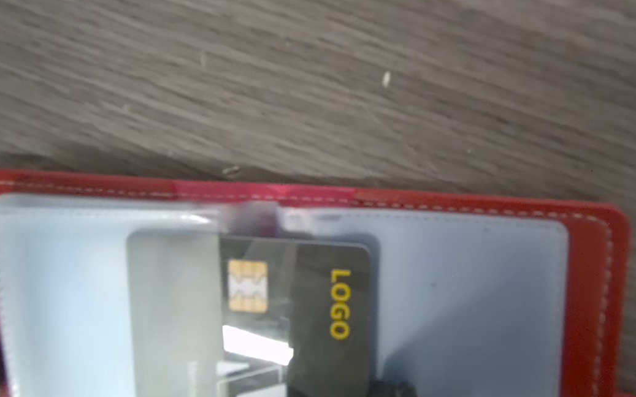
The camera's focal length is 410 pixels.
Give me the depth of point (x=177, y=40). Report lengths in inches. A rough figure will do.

4 inches

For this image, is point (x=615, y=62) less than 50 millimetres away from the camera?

no

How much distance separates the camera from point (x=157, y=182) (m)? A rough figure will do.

0.11 metres

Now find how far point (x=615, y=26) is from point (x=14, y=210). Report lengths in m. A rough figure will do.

0.14 metres

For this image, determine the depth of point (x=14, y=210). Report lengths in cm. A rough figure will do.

12 centimetres

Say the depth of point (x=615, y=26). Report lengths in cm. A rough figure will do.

7 centimetres

